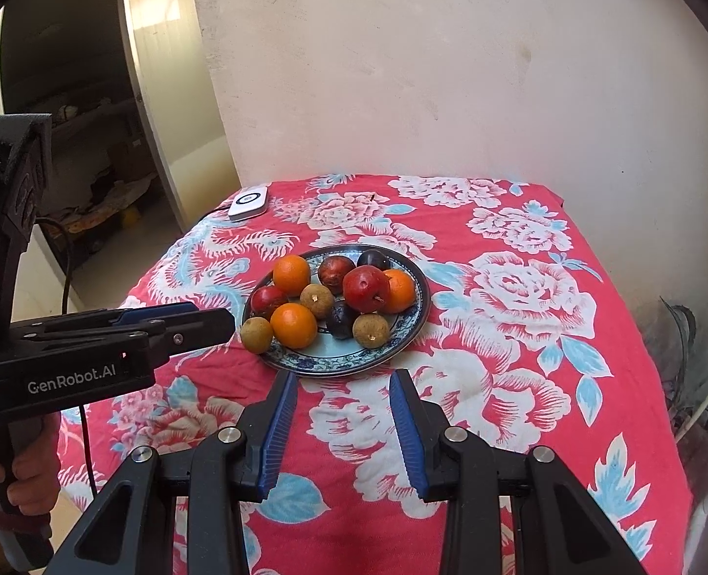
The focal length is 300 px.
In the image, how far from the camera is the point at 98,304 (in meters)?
1.38

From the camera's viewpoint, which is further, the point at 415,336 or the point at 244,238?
the point at 244,238

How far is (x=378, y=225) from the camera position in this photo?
1.143 feet

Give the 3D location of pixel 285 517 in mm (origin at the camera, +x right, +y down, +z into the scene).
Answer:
(-35, 121, 122)

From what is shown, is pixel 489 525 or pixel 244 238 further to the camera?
pixel 244 238

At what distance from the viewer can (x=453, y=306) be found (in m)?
0.23

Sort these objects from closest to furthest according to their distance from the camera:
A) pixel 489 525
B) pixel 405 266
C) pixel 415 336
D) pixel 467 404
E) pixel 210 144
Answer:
pixel 489 525
pixel 467 404
pixel 415 336
pixel 405 266
pixel 210 144

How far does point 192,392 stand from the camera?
19.4 cm

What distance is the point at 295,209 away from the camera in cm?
42.5

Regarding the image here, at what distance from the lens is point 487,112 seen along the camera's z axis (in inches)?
14.45

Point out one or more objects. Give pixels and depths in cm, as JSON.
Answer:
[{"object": "blue patterned plate", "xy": [417, 314], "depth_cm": 21.3}, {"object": "brown fruit", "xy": [256, 334], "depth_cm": 18.8}]

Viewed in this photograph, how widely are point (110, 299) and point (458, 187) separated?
6.354 feet

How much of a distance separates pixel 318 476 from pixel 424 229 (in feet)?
0.90

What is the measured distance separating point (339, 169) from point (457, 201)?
21.4cm

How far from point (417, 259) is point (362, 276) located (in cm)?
11.0

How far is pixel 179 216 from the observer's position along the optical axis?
142.3 centimetres

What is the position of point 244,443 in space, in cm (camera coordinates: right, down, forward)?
(-3.1, 4.4, 7.2)

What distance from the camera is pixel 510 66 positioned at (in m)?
0.31
